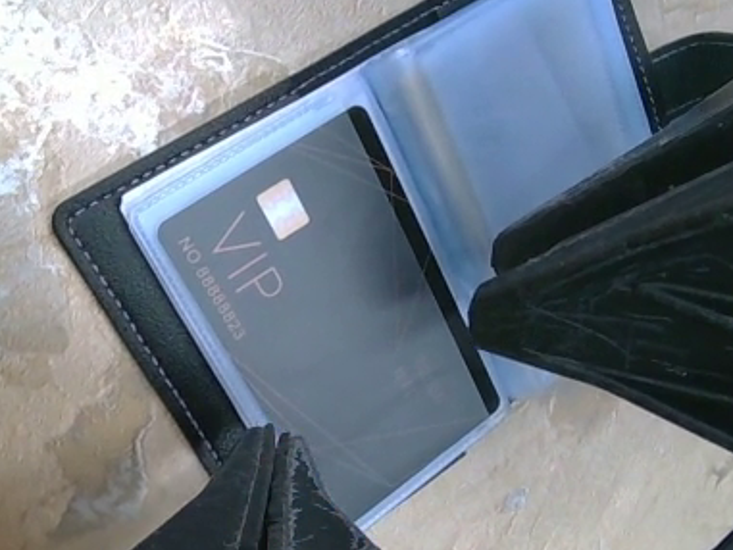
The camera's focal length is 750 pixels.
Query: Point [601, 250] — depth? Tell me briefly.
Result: Its depth is about 13.0 cm.
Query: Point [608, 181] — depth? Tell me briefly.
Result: Its depth is about 15.4 cm.
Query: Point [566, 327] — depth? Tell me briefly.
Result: Its depth is about 14.1 cm.
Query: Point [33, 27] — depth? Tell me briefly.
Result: Its depth is about 14.2 cm.
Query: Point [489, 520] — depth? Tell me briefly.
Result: Its depth is about 21.3 cm.
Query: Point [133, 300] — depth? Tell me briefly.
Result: Its depth is about 15.2 cm.
